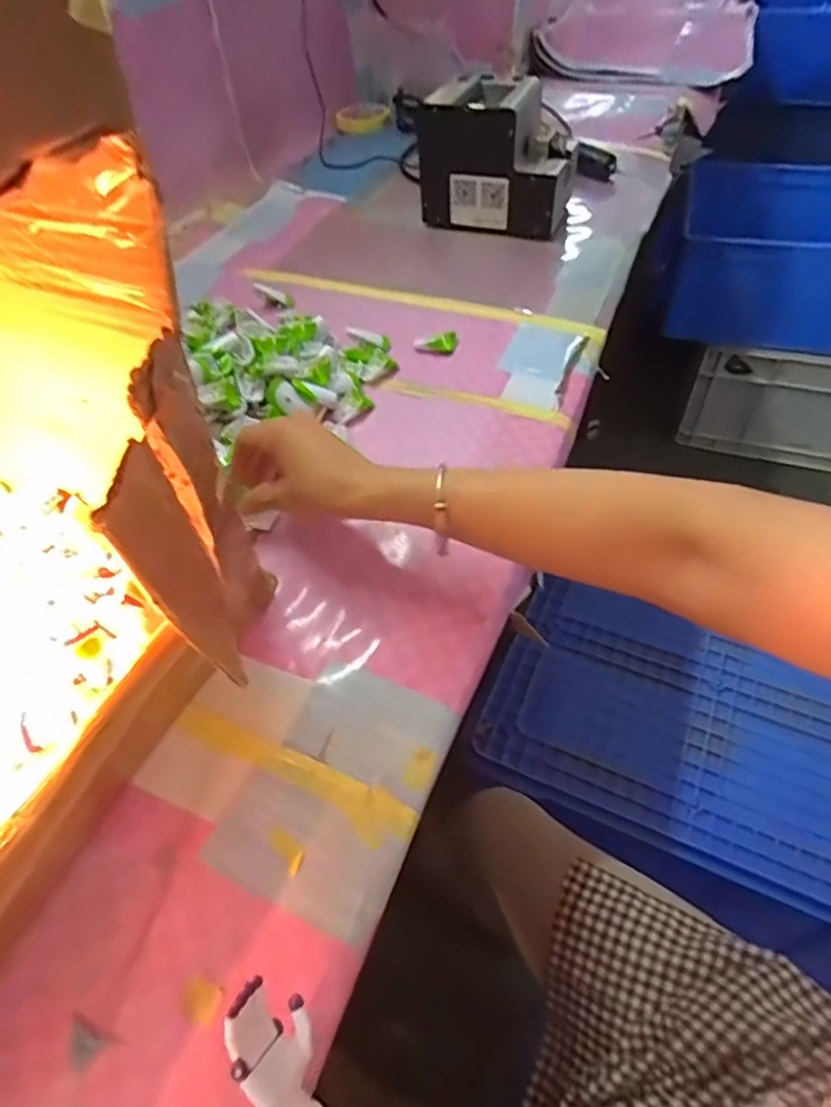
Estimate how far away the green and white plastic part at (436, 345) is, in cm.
65.6
